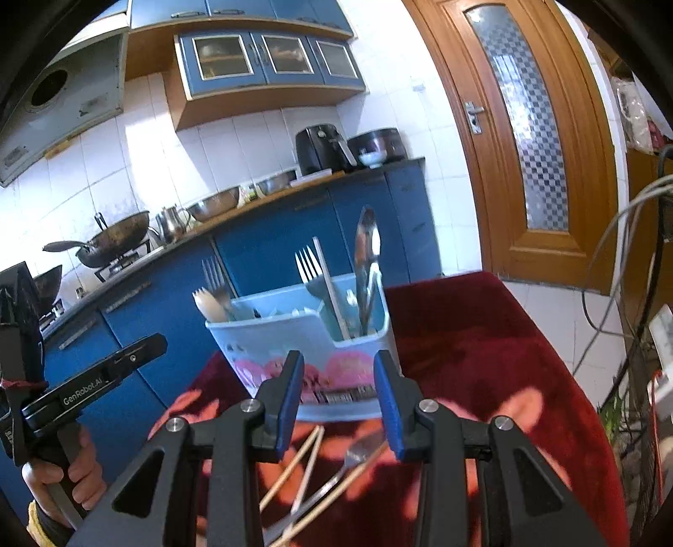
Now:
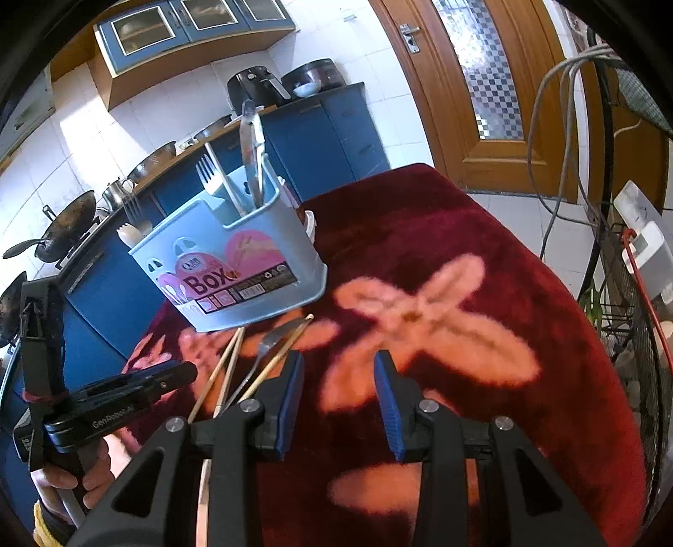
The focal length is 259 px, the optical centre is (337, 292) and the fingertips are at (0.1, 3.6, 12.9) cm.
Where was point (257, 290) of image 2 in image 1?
[344, 397]
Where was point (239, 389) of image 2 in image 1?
[321, 492]
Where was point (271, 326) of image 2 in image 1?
[354, 433]
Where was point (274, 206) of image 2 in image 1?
[387, 334]
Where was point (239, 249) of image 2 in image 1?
[342, 364]
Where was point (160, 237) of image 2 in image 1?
[256, 330]
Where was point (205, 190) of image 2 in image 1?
[303, 286]
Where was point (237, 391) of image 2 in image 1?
[318, 493]
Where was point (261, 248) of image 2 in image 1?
[364, 368]
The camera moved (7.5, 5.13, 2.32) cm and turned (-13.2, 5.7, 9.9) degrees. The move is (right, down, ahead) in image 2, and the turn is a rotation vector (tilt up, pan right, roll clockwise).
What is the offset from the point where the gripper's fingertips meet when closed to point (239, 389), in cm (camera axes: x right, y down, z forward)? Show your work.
In image 1: (321, 492)
Lens distortion: too large to triangulate
Estimated depth ≈ 19.0 cm
Right of the camera ≈ -8.0 cm
Down from the camera ≈ 7.9 cm
From the fingertips = (right, down, depth) - fingertips = (-8.0, 7.9, 19.0) - (0.1, 3.6, 12.9) = (-8.1, 4.3, 6.1) cm
Would the fingertips close on that exact spot? no
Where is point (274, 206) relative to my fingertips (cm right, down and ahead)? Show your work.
In image 1: (387, 334)
Lens distortion: small
Corrected for the turn = (387, 334) rotated by (13.2, -5.7, -9.9) degrees = (362, 267)
Parallax in x = 362 - 274 = 88 px
Pixels from centre = 362 - 337 = 25 px
Depth = (focal length · move right - pixels from centre · move ahead) / parallax = (259 · 7.5 - 25 · 2.32) / 88 = (1942.5 - 58) / 88 = 1884.5 / 88 = 21.4 cm
Right of the camera ≈ -5.5 cm
Down from the camera ≈ -7.6 cm
From the fingertips = (right, down, depth) - fingertips = (-5.5, -7.6, 21.4) - (0.1, 3.6, 12.9) = (-5.6, -11.2, 8.5) cm
Would the fingertips close on that exact spot? no
